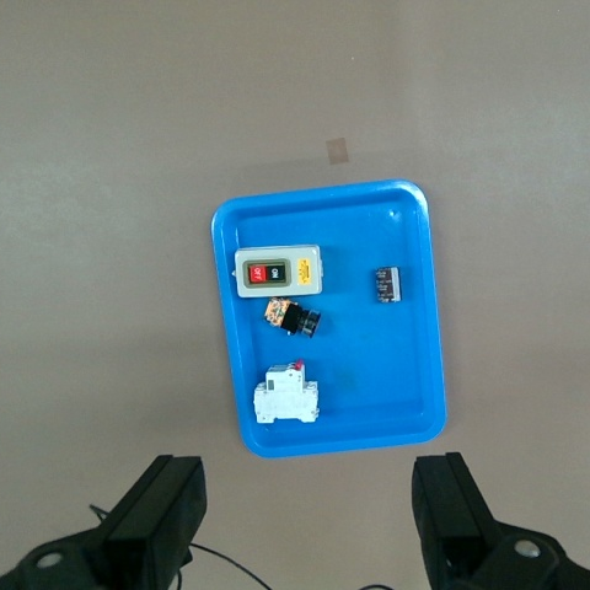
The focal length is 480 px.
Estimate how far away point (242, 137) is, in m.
0.588
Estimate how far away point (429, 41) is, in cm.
57.0
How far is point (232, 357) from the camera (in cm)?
59.3
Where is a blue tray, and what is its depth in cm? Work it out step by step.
Pixel: (373, 355)
Opposite edges: (316, 190), (346, 449)
Span in the image = √((346 - 316)² + (449 - 190)²) = 261 px
Physical span ≈ 32.6 cm
Distance = focal length × physical span / span in the image = 480 × 32.6 / 261 = 60.0 cm
